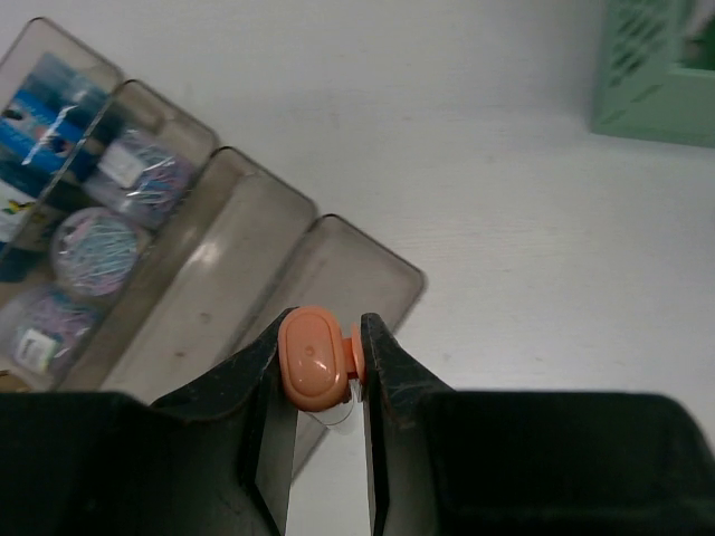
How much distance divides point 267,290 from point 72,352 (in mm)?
135

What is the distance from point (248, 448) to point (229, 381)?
0.057 feet

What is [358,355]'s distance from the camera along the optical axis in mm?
112

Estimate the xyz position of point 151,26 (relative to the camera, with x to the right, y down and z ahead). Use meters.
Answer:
(-0.159, -0.197, 0.348)

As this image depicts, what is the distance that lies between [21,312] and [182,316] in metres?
0.101

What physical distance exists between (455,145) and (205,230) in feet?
0.655

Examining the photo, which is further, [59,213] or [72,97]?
[59,213]

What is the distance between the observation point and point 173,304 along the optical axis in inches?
13.20

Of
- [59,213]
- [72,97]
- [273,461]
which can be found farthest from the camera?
[59,213]

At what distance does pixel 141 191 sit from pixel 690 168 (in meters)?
0.387

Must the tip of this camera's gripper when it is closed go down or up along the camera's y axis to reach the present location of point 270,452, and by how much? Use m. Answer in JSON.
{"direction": "down", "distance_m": 0.020}

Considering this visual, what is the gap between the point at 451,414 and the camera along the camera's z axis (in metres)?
0.035

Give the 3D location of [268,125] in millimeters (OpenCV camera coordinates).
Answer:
(-62, -113, 338)

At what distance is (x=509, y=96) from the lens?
327 mm

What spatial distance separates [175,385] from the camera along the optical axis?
0.332m

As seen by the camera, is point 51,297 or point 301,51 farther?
point 301,51

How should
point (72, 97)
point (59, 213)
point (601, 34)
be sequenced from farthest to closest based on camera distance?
point (601, 34), point (59, 213), point (72, 97)

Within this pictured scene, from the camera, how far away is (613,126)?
1.005 ft

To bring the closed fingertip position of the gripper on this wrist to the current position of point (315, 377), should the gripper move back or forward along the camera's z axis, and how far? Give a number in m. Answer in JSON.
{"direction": "back", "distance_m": 0.043}

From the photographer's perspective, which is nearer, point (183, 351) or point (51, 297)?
point (51, 297)

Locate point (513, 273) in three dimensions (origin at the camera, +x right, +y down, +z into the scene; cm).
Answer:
(12.0, 0.1, 32.1)

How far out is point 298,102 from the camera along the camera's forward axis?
13.29 inches

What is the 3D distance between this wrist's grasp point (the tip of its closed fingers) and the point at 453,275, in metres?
0.193

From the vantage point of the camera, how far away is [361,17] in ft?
1.107

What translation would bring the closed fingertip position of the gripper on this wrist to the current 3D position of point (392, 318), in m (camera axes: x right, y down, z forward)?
(0.037, 0.018, 0.174)

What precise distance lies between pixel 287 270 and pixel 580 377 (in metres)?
0.227

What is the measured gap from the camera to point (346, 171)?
33.2 cm
